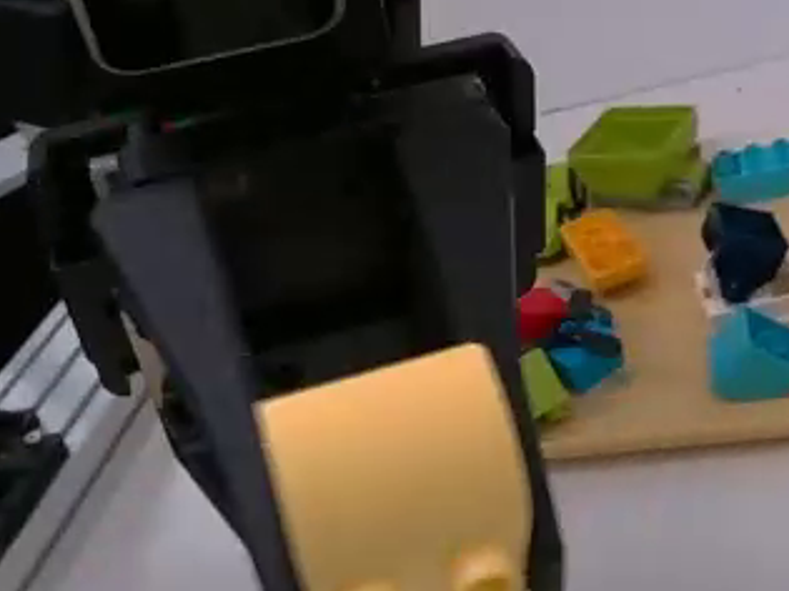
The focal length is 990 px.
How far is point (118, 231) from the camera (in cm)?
16.8
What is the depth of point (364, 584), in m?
0.129
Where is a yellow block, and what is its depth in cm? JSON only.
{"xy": [397, 459], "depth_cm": 12.8}
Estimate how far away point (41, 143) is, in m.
0.192
